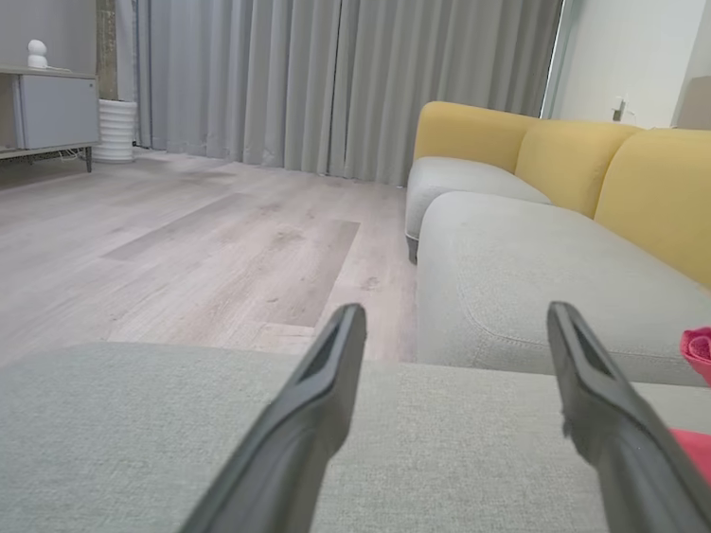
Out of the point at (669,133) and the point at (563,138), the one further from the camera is the point at (563,138).
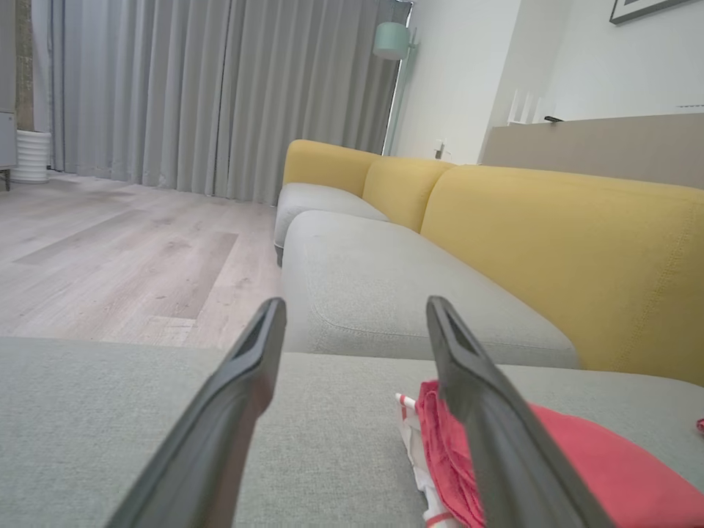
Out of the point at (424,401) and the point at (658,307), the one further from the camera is the point at (658,307).
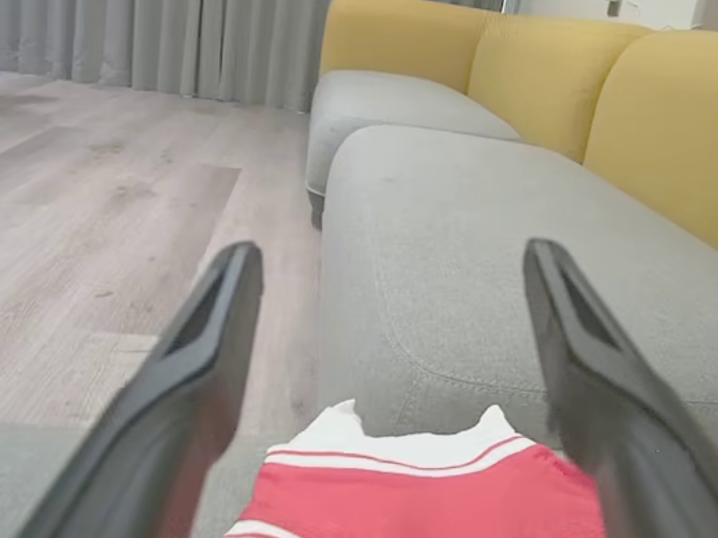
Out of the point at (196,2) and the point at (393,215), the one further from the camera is the point at (196,2).
